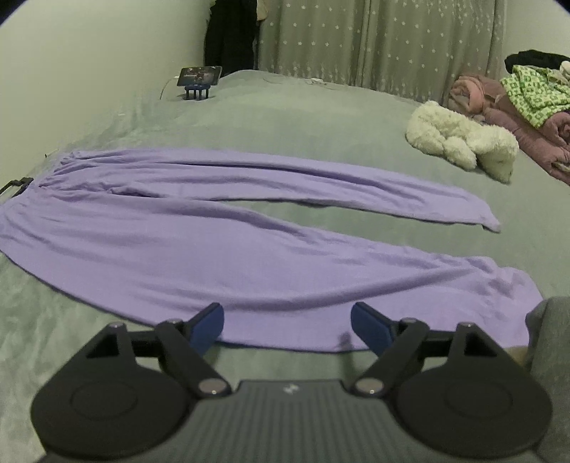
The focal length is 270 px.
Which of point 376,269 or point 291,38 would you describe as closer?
point 376,269

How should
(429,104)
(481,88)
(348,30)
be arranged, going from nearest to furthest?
(429,104)
(481,88)
(348,30)

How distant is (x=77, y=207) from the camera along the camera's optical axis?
0.817ft

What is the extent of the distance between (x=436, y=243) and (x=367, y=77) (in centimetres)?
226.6

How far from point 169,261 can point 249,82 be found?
1.15 meters

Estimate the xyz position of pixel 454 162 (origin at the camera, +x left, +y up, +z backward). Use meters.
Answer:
(-0.342, 0.171, -0.461)

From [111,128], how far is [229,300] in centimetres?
59.7

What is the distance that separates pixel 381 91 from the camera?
1964 mm

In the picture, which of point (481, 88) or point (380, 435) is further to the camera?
point (481, 88)

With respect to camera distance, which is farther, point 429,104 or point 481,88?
point 481,88

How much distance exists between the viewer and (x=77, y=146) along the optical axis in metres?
0.41

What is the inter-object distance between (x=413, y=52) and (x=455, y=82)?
0.48 metres

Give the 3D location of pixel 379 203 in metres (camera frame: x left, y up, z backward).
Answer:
(-0.104, 0.048, -0.294)

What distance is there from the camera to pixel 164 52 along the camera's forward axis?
132.6 cm

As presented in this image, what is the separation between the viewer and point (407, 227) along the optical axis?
0.878 feet

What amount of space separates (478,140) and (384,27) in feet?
6.66

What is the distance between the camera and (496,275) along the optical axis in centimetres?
20.2

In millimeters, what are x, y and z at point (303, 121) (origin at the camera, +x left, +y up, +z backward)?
(-28, 279, -555)

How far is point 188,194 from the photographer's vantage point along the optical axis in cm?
27.8

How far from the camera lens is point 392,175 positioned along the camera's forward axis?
0.35 meters

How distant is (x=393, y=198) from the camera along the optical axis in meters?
0.30

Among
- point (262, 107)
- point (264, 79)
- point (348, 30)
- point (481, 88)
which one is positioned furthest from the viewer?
point (348, 30)

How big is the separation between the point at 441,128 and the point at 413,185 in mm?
306
